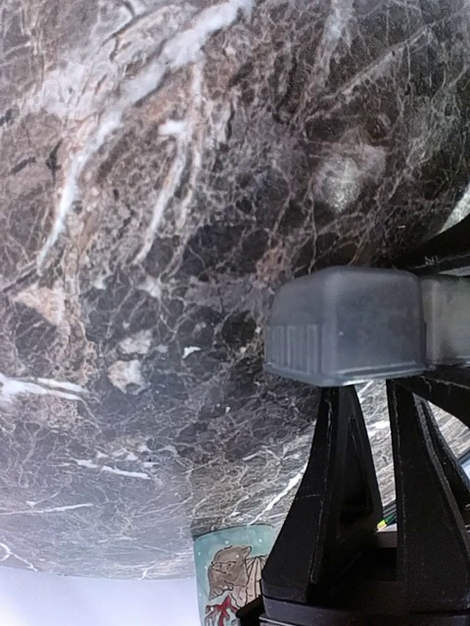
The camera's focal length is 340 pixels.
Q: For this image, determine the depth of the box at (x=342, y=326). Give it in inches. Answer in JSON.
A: {"answer_in": 2.5}
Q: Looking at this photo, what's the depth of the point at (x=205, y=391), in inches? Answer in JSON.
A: {"answer_in": 4.5}
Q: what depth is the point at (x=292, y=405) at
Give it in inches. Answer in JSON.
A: {"answer_in": 5.2}
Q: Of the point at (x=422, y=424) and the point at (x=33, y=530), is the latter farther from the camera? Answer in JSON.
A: {"answer": true}
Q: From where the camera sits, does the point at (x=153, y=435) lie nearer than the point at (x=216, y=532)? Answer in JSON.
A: {"answer": true}
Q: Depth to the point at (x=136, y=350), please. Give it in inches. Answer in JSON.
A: {"answer_in": 3.8}
